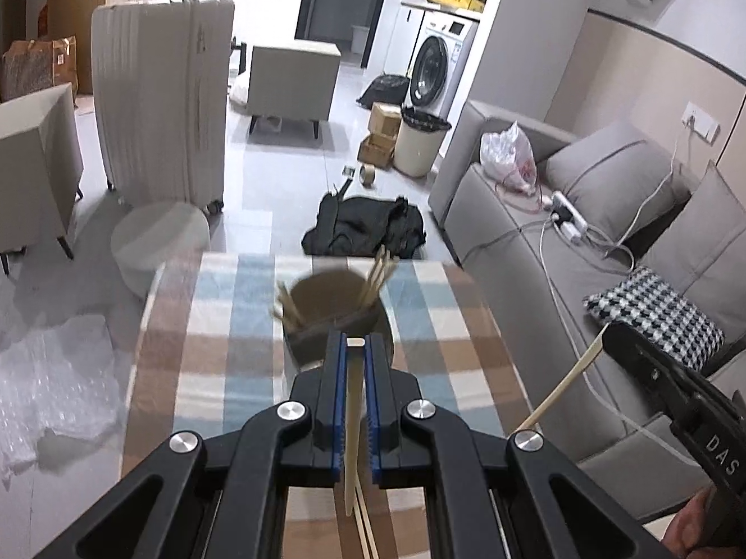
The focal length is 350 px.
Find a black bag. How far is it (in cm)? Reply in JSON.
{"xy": [352, 227], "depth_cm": 113.8}
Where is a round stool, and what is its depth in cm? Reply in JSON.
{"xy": [155, 232], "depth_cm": 79.0}
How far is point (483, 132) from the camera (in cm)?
104.8
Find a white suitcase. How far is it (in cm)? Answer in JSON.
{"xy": [158, 54], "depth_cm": 62.8}
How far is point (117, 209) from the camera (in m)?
1.054
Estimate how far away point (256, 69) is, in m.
1.413
